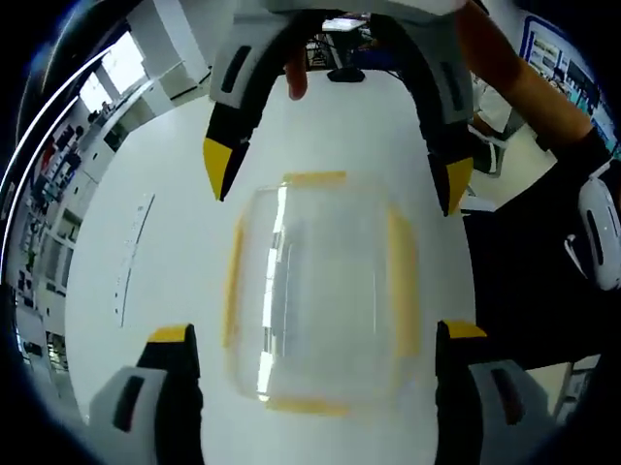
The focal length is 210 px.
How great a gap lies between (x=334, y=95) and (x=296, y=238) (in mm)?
357

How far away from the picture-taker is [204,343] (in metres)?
0.210

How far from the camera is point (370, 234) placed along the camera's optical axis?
0.246 meters

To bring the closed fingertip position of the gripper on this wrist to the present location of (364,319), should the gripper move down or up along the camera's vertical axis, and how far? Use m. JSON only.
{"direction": "down", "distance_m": 0.046}

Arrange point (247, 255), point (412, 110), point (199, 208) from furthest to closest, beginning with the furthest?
point (412, 110)
point (199, 208)
point (247, 255)

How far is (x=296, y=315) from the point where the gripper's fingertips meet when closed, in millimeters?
104

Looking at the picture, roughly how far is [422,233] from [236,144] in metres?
0.231

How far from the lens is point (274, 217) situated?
27.3 cm

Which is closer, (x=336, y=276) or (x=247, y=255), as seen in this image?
(x=336, y=276)

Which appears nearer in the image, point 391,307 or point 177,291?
point 391,307

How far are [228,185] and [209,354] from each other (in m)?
0.219

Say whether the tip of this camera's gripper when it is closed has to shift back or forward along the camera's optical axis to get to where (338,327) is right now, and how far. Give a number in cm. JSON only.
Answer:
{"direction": "forward", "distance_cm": 8.1}

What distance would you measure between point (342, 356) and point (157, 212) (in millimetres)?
406

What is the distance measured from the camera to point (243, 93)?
8.2 cm

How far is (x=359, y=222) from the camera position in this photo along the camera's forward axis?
0.254 meters

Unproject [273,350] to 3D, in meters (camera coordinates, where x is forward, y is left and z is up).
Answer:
(0.201, 0.048, -0.135)

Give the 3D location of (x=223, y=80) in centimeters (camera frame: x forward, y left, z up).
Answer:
(7.7, 4.8, 7.9)

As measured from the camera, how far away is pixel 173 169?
36.9cm

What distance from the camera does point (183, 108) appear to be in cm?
53.4

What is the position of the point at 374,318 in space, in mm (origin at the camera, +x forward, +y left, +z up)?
(204, -64, -95)

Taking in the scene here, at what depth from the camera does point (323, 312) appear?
0.214 metres

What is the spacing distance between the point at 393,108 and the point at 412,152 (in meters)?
0.145

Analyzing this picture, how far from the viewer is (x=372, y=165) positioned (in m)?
0.291

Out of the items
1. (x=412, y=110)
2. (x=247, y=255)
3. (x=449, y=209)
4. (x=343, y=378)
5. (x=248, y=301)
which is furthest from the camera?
(x=412, y=110)

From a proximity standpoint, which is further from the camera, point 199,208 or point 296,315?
point 199,208

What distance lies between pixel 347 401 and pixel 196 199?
375 mm

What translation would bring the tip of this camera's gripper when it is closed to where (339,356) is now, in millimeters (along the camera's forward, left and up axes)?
(67, -28, -85)
